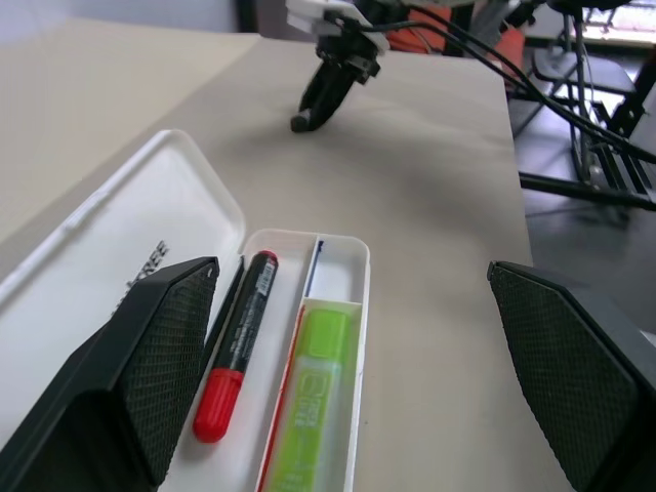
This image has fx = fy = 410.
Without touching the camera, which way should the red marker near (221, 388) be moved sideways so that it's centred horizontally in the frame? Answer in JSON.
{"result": "right"}
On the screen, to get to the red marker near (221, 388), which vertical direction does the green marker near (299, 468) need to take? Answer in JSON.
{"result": "up"}
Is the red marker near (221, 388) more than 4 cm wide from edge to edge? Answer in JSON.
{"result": false}
